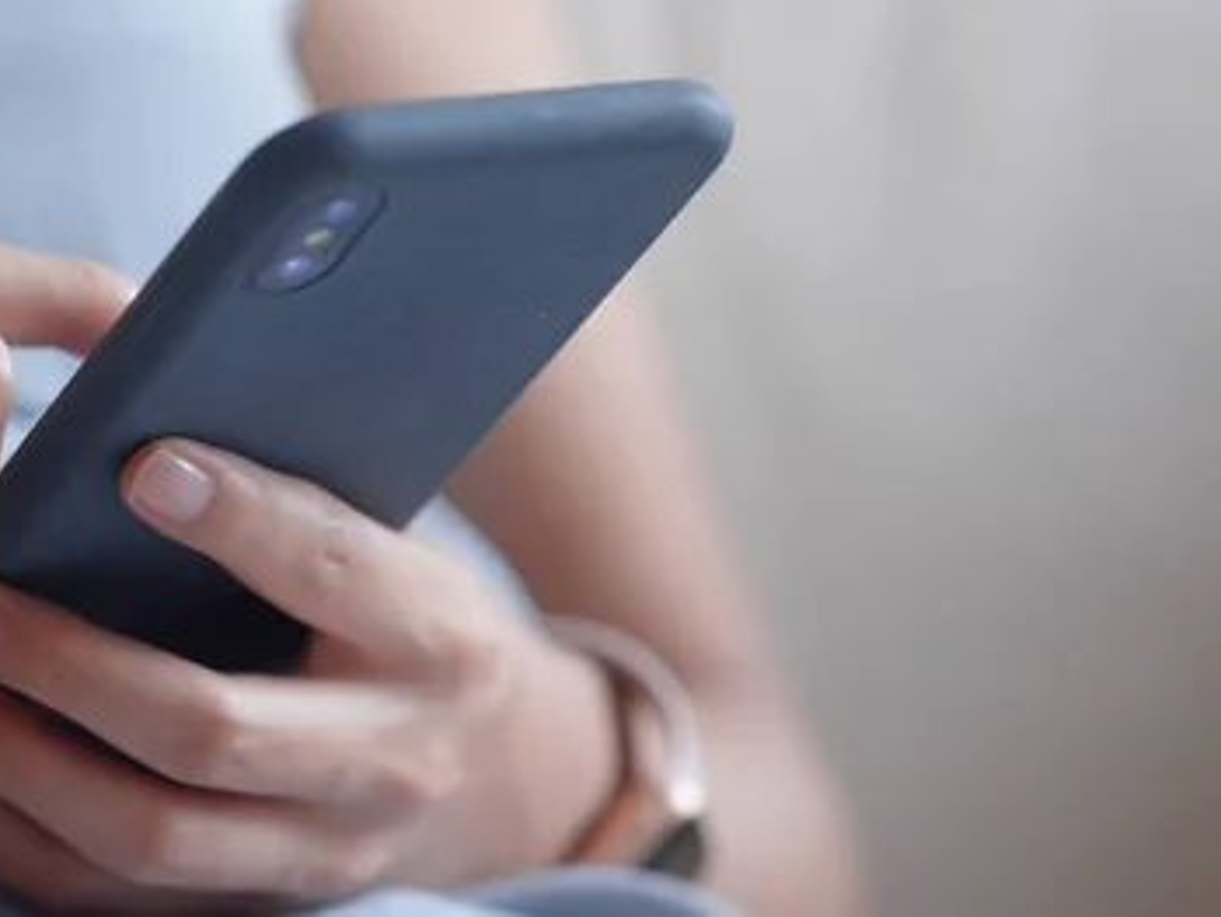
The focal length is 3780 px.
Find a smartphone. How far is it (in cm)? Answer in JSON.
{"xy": [347, 332], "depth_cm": 55.2}
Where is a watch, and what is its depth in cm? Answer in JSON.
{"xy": [643, 761], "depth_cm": 70.3}
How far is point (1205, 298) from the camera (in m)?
0.853
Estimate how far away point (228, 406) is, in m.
0.553
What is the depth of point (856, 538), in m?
0.886
